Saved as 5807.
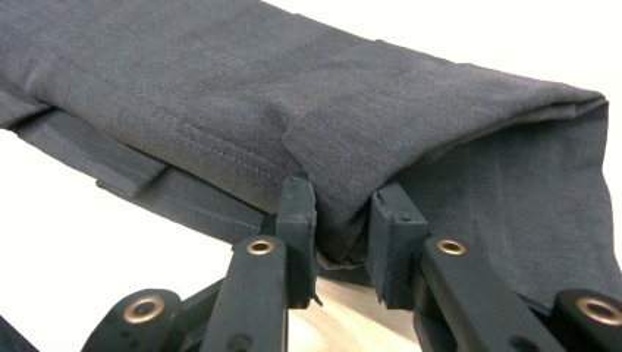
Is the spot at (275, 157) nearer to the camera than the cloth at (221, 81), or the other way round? The spot at (275, 157) is closest.
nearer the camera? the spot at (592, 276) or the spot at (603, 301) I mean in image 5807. The spot at (603, 301), it seems.
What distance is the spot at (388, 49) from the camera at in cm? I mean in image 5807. 20.2 cm.
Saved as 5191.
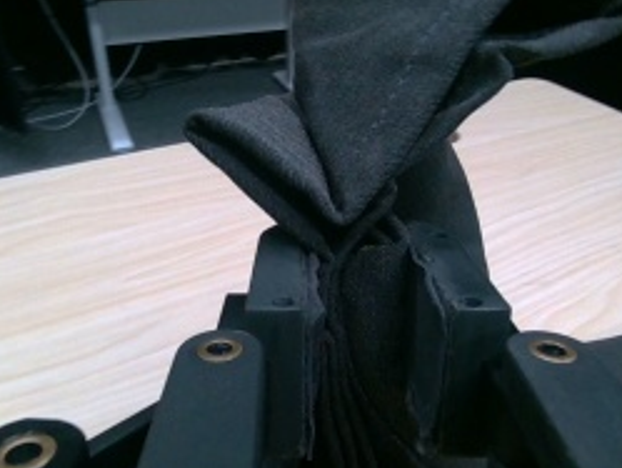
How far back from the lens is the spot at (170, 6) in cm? Its depth is about 197.8 cm.
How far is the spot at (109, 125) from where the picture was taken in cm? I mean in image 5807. Somewhere near 16.7 cm.
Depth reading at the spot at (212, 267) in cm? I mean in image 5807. About 14.7 cm from the camera.
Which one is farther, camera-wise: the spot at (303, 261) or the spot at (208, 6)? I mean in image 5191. That's the spot at (208, 6).
